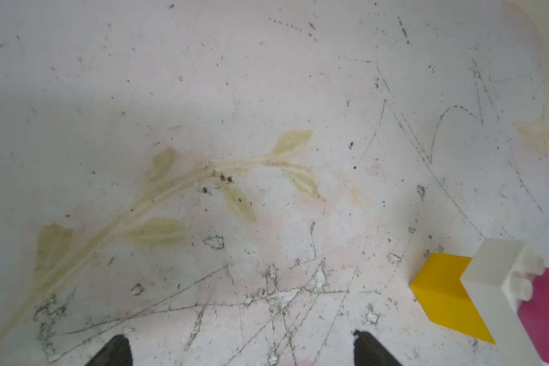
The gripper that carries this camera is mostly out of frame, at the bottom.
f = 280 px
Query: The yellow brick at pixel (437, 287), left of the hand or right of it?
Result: right
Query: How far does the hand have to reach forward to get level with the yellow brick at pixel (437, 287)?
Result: 69 millimetres
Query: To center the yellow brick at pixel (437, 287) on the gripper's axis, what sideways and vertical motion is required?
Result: 120 millimetres to the right and 41 millimetres down
